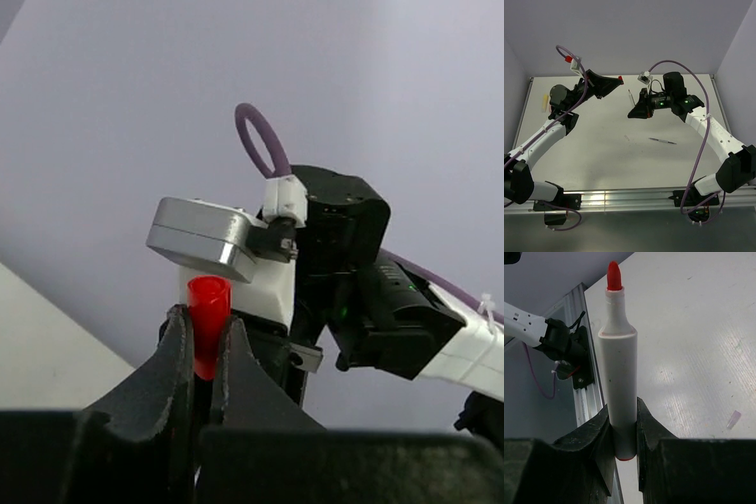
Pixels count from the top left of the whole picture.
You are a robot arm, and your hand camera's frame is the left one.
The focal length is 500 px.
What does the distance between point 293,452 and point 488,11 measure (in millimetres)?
757

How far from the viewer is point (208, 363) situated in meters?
0.103

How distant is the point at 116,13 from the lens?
2.327ft

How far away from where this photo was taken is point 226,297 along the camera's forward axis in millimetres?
138

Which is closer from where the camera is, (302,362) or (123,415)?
(123,415)

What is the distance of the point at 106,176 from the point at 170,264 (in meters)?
0.170

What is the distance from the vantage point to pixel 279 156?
24.9cm

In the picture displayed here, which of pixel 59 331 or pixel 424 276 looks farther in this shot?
pixel 59 331

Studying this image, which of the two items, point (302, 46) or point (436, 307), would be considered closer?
point (436, 307)

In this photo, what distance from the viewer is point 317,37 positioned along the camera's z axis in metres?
0.685

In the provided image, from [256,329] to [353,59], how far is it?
0.552m

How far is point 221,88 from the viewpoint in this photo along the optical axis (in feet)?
2.359

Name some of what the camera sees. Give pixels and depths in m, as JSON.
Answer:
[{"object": "cap", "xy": [208, 320], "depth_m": 0.135}]

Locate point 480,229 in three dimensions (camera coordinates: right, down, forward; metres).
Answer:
(0.327, -0.032, 0.725)

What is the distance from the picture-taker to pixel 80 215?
2.616 ft

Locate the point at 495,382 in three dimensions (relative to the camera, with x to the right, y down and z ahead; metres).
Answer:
(0.187, 0.100, 0.383)

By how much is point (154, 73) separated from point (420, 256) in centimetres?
47.4

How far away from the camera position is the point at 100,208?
790 mm
